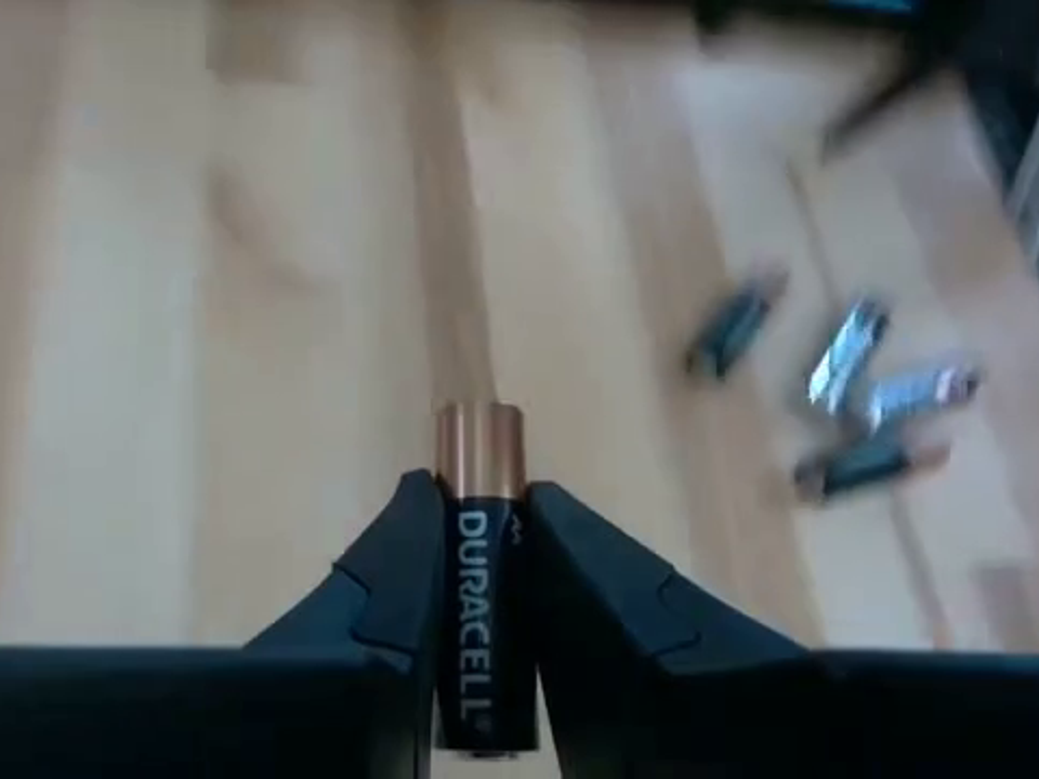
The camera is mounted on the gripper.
1. If the photo is cropped starting at the lower edge, would the small black-and-copper cylindrical battery at 488,684 be removed before the copper-topped battery at 479,425?
yes
2. With y measured upward from the image's bottom edge, which of the small black-and-copper cylindrical battery at 488,684 or the copper-topped battery at 479,425 comes first when sorting by y descending?
the copper-topped battery
